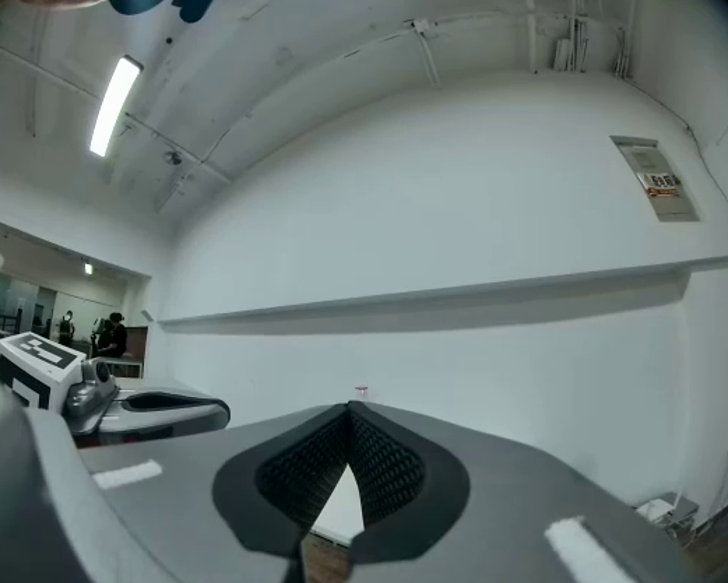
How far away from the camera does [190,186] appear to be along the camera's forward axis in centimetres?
205.3

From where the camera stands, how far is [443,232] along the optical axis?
0.894 meters

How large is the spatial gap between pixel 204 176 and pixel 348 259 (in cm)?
235.6

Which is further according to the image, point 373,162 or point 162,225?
point 162,225

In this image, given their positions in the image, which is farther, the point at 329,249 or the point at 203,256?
the point at 203,256

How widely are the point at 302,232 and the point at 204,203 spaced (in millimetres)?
2236

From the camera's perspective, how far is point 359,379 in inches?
40.18

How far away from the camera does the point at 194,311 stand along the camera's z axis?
1633 millimetres

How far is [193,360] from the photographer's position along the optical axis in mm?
1728

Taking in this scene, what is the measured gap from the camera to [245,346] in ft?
4.684

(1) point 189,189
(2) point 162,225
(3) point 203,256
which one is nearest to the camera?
(3) point 203,256

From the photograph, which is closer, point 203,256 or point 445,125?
point 445,125

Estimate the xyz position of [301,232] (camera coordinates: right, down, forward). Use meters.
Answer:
(-0.391, -0.371, 1.268)

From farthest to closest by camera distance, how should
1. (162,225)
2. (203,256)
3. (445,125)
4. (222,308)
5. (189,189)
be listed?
(162,225)
(189,189)
(203,256)
(222,308)
(445,125)

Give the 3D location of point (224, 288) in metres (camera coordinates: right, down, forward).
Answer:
(-1.109, -0.032, 1.486)

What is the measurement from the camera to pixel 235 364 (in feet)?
4.689

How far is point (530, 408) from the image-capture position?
684mm

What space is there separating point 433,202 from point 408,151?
424 mm

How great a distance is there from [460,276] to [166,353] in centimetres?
336.5

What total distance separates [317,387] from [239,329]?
87.2cm

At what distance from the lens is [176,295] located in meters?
1.961

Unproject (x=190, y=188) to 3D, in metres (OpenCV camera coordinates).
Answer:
(-2.184, -1.357, 2.079)

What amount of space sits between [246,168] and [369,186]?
175.1 cm
